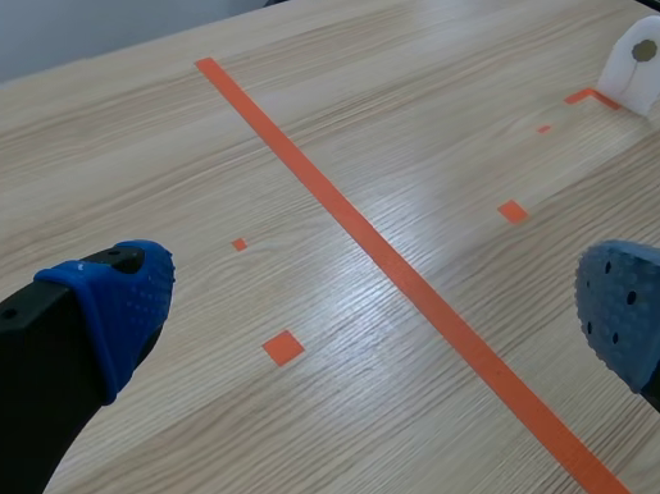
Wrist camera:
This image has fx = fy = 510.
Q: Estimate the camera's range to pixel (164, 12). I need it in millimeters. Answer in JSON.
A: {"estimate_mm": 1232}
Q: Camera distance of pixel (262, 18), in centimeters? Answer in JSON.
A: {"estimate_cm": 57.2}
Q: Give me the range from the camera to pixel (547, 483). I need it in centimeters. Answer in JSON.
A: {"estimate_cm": 27.5}
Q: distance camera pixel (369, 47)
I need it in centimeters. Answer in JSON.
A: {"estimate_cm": 54.4}
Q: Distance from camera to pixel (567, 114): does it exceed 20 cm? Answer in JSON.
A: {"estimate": true}
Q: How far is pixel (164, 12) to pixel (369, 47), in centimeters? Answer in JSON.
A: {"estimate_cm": 89.8}
